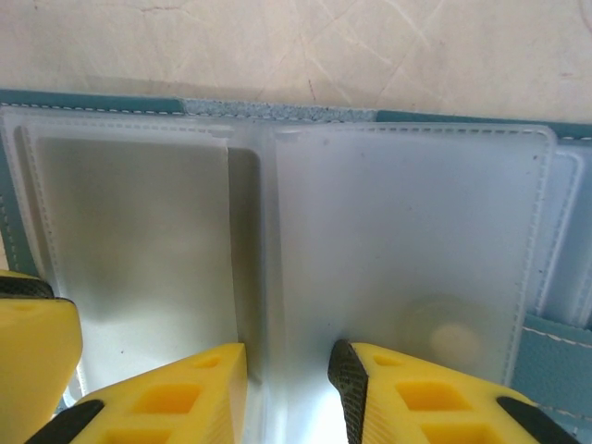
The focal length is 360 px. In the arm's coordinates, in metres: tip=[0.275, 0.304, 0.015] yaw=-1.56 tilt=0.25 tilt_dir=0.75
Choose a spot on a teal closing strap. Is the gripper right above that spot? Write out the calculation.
Teal closing strap: pixel (553, 363)
Going straight down, the gripper lands at: (297, 360)
Gap right in the picture ~ 0.060 m
Gap up in the picture ~ 0.003 m
Picture right, in the arm's axes = (cos(yaw), sin(yaw)) = (cos(-1.56), sin(-1.56)) = (0.011, -1.000)
Picture up, in the arm's axes = (-sin(yaw), cos(yaw)) = (1.000, 0.011)
Move = gap right * picture right + gap up * picture up = 0.060 * (0.011, -1.000) + 0.003 * (1.000, 0.011) = (0.004, -0.060) m
Target = tip + move = (0.275, 0.304) + (0.004, -0.060) = (0.279, 0.244) m
Length of the move = sqrt(0.004**2 + (-0.060)**2) = 0.060 m
Lined up (within 0.02 m)? 0.060 >= 0.02, so no
